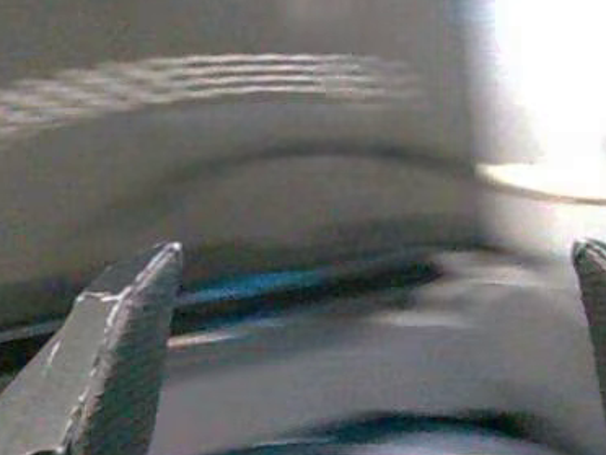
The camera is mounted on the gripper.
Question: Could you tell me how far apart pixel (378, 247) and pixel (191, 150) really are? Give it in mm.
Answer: Roughly 143mm in a straight line.

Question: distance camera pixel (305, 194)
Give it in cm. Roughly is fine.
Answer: I'd say 43cm.

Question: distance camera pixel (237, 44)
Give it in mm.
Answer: Looks like 385mm.

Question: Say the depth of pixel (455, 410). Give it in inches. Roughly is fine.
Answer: I'd say 18in.

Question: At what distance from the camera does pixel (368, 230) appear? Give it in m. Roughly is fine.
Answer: The camera is 0.45m from pixel (368, 230).

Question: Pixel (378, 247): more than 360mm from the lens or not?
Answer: Yes

